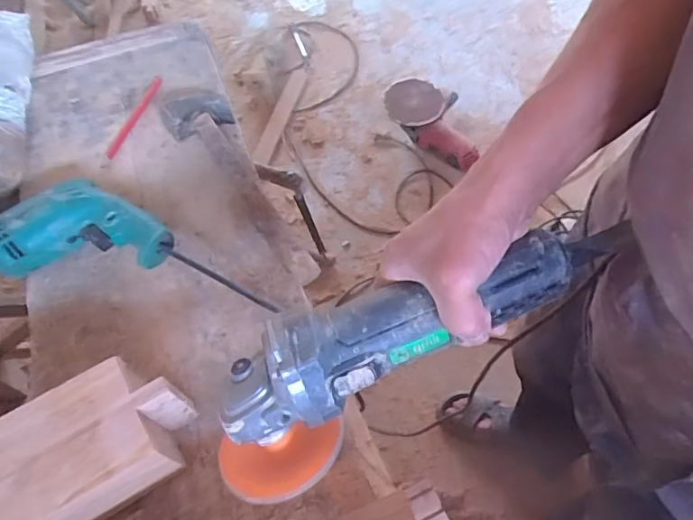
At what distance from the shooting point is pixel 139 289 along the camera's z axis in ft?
2.09

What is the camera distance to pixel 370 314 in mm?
369

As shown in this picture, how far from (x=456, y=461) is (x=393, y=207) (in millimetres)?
710

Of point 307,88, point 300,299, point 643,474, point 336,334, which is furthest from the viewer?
point 307,88

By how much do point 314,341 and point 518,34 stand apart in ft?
5.90

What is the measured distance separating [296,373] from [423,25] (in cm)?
182.8

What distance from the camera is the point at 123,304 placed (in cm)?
63.0

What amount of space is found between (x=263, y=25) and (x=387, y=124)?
58.2cm

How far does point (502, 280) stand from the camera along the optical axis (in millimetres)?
368

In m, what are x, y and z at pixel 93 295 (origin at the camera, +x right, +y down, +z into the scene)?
(-0.297, 0.042, 0.633)

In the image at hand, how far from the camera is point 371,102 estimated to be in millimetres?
1743

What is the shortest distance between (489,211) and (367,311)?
0.345 ft

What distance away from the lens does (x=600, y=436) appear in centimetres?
51.5

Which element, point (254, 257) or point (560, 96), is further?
point (254, 257)

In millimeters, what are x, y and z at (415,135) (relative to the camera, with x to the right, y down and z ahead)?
(198, -356, 1551)

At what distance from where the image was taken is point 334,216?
1.53m

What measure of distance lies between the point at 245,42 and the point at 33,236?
1375 millimetres

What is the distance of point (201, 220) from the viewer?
68.7 centimetres

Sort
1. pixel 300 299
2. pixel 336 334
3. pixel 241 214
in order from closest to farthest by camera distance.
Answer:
1. pixel 336 334
2. pixel 300 299
3. pixel 241 214

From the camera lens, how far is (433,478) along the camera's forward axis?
1183 millimetres

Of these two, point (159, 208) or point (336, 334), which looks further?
point (159, 208)

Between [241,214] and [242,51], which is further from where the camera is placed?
[242,51]

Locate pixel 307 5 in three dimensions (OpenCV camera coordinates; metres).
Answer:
(-0.141, -0.915, 1.946)
